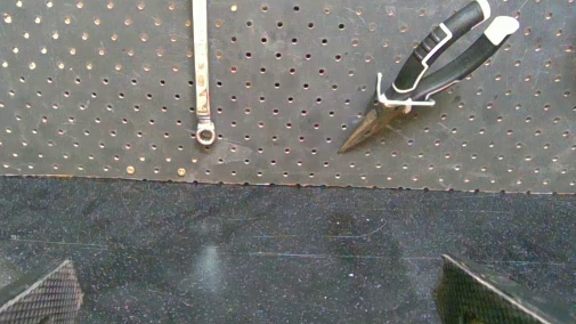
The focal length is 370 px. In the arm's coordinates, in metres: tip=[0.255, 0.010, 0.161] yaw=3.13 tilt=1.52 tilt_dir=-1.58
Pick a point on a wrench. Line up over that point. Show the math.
Wrench: pixel (199, 40)
Going straight down, the gripper lands: below the image
Gap right in the image ≈ -0.058 m
Gap up in the image ≈ 0.245 m
Image right, in the arm's axes = (cos(yaw), sin(yaw)) = (cos(3.13), sin(3.13)) = (-1.000, 0.012)
Image up, in the arm's axes = (-sin(yaw), cos(yaw)) = (-0.012, -1.000)
Move = gap right · image right + gap up · image up = -0.058 · (-1.000, 0.012) + 0.245 · (-0.012, -1.000) = (0.055, -0.246) m
Goal = tip + move = (0.255, 0.010) + (0.055, -0.246) = (0.310, -0.236) m
Distance to move = √(0.055² + (-0.246)²) = 0.252 m
Lined up already (within 0.02 m)? 0.252 ≥ 0.02, so no
